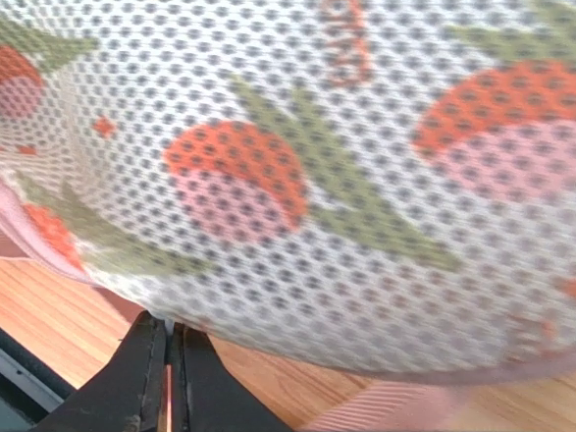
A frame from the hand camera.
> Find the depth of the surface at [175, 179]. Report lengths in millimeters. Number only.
128
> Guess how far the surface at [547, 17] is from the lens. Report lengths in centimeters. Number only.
11.2
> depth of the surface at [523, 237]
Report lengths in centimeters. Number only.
11.7
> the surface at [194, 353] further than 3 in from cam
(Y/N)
Y
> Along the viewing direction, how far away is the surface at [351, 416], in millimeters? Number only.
178
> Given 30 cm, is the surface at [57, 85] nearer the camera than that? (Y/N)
Y
